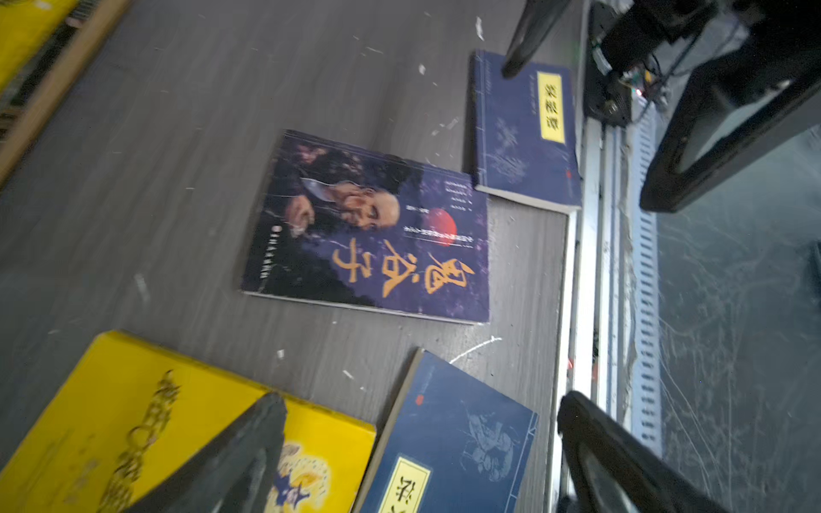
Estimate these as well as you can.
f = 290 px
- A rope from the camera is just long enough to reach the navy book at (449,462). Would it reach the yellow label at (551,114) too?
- No.
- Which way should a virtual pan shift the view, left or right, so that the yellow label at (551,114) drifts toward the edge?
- Left.
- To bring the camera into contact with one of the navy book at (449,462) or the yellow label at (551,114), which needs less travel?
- The navy book.
